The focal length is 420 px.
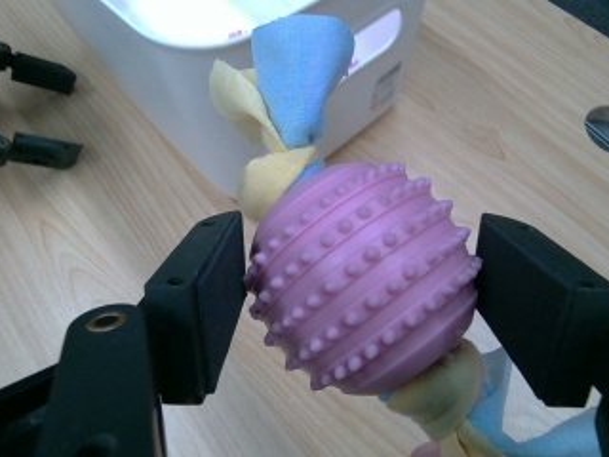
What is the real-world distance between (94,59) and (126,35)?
8.61 inches

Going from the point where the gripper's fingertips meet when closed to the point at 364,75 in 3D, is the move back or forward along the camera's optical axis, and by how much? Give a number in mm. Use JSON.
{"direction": "forward", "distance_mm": 131}

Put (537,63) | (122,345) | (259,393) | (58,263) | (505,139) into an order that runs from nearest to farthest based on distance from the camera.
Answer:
(122,345)
(259,393)
(58,263)
(505,139)
(537,63)

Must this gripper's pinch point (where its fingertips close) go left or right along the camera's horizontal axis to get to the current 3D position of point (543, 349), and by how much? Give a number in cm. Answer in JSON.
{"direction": "right", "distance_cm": 2.8}

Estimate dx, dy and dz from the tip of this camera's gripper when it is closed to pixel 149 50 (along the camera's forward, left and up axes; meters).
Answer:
(0.059, 0.078, 0.079)

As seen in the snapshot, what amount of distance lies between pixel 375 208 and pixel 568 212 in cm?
26.5

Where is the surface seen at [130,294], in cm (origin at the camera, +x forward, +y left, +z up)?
(27.4, 11.2, -4.3)

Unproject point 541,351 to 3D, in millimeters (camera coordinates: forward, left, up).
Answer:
(73, -43, -22)

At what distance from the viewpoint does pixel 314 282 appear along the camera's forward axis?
83 millimetres

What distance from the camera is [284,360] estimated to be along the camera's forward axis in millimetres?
252

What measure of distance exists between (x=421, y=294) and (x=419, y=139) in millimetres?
256

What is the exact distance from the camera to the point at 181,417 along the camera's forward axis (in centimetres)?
24.1

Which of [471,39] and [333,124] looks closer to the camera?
[333,124]

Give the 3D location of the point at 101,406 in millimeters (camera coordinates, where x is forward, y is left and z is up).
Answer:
(51, 25, -22)

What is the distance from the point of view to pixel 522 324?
0.079 meters

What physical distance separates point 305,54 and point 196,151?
0.537 ft

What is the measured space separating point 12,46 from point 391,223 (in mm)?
429

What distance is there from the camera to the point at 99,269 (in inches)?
11.11

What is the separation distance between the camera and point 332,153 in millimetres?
297

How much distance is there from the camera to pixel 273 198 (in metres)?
0.100

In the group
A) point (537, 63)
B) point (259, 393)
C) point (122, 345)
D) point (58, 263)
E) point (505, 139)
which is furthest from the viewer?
point (537, 63)

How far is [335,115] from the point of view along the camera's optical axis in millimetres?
255

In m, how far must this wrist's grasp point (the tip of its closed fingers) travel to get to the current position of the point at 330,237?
0.031

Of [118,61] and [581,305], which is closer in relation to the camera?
[581,305]

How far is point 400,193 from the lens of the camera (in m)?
0.086

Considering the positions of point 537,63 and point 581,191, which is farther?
point 537,63

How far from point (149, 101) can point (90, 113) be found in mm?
105
